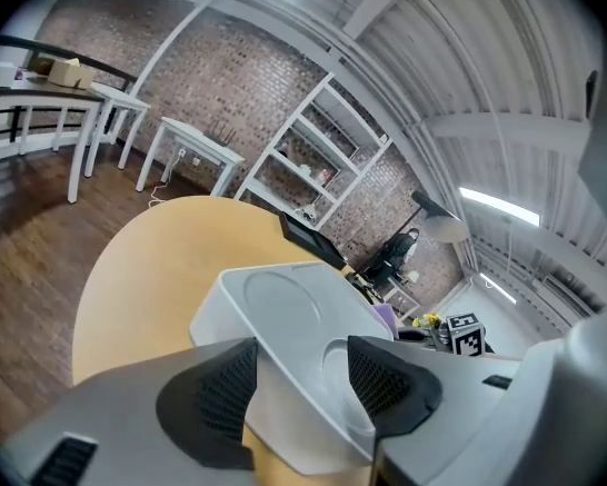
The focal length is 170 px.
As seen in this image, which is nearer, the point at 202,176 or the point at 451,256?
the point at 202,176

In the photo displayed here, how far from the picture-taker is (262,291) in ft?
0.494

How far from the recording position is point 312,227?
79.89 inches

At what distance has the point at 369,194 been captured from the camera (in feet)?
8.582

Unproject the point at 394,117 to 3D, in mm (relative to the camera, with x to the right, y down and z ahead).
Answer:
(1372, -1942, 2064)

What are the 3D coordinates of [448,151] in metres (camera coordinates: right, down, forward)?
(2.342, -1.515, 2.046)

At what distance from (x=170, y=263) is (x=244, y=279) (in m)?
0.141

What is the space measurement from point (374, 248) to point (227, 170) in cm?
276.5

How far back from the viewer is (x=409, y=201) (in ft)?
9.150

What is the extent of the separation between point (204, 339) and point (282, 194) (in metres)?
2.404

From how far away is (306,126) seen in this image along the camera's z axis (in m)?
1.517

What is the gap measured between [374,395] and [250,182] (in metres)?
1.928

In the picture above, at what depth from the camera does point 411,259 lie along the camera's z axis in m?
3.424

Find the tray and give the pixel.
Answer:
(284, 314)

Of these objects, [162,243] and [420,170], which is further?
[420,170]

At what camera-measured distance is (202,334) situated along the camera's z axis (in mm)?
130

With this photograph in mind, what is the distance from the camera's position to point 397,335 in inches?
11.07

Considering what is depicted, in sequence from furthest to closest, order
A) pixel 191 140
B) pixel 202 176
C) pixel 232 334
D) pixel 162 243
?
pixel 202 176, pixel 191 140, pixel 162 243, pixel 232 334
